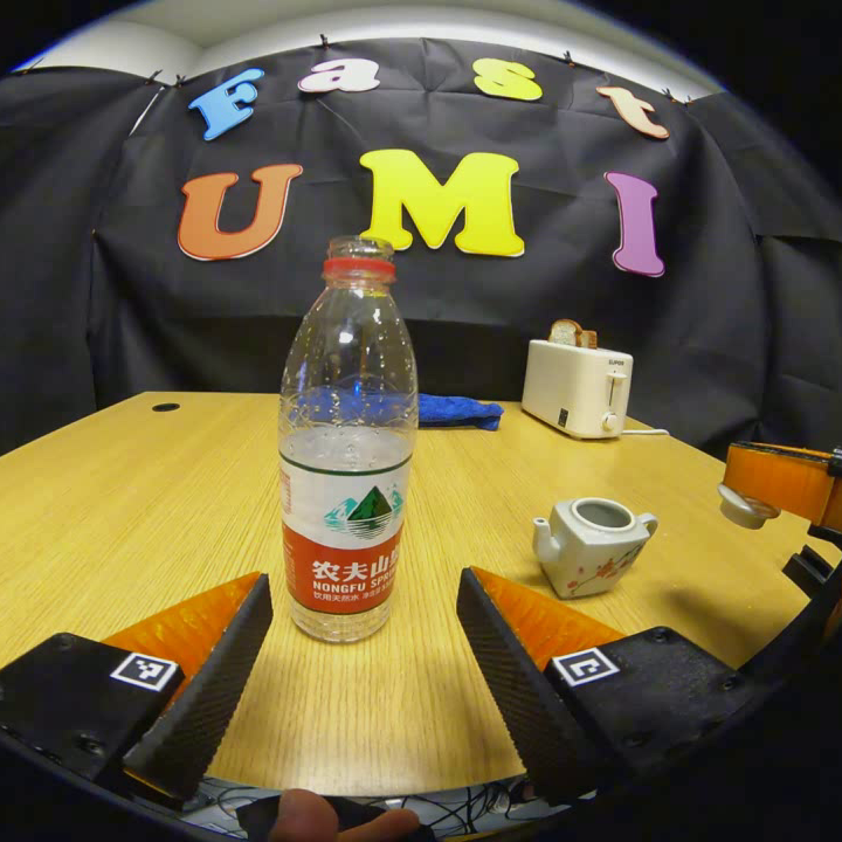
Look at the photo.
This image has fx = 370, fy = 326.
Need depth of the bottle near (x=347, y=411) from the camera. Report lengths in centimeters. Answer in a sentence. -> The range from the camera to the bottle near (x=347, y=411) is 13.6 centimeters.
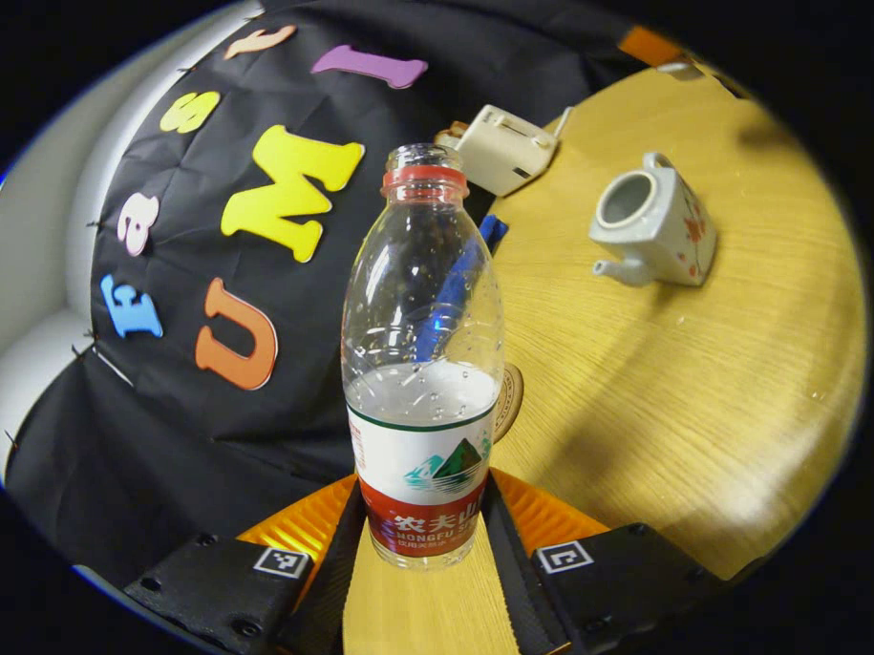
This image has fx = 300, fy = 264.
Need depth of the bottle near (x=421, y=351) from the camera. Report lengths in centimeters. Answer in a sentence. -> The range from the camera to the bottle near (x=421, y=351) is 9.1 centimeters.
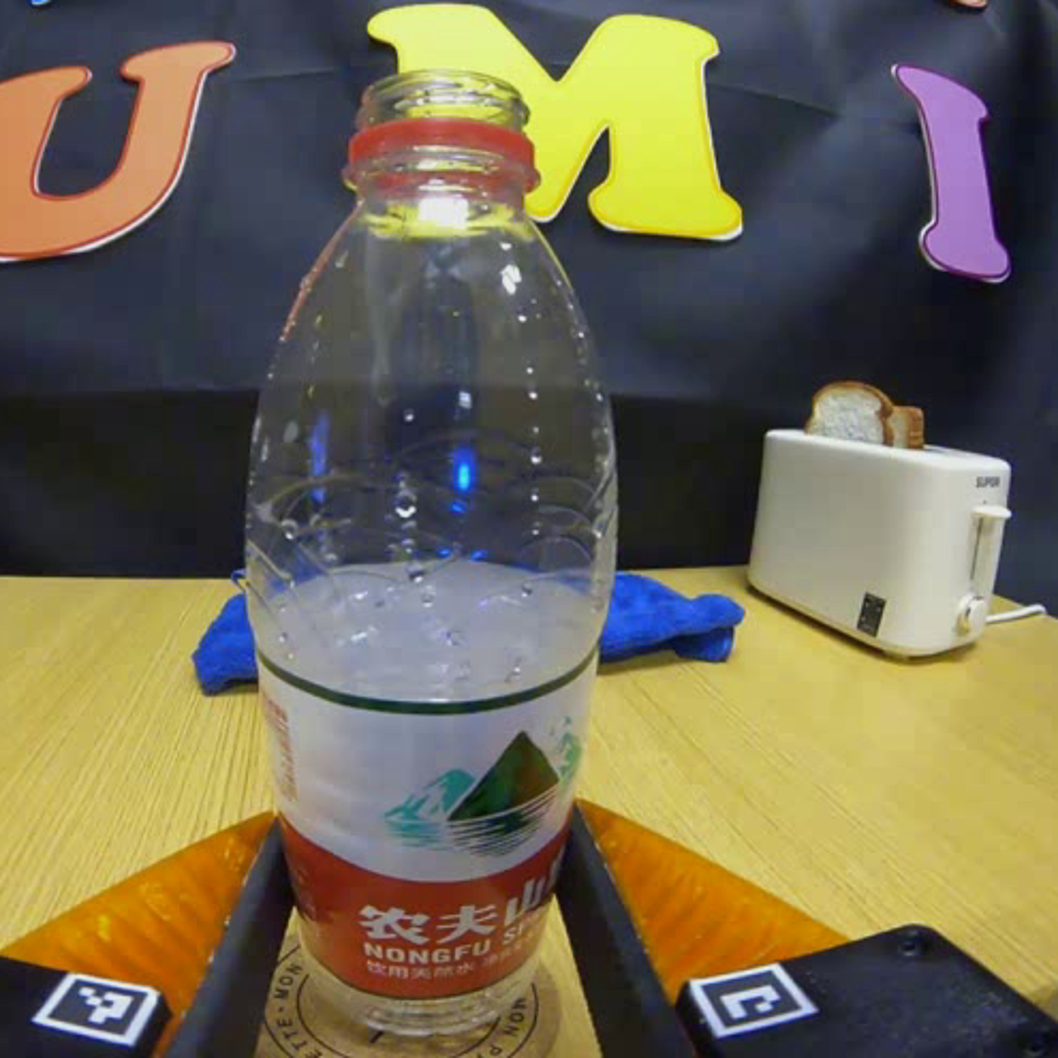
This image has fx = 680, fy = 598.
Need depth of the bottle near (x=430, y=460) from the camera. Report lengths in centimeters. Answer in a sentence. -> The range from the camera to the bottle near (x=430, y=460) is 8.8 centimeters.
